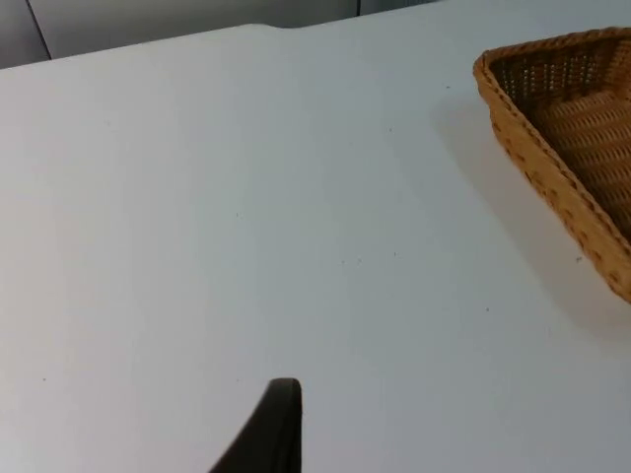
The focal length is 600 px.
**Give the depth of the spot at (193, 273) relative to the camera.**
50.7 centimetres

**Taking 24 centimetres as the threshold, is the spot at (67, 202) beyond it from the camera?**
Yep

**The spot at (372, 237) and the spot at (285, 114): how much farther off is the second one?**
11.5 centimetres

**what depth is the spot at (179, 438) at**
41.5 centimetres

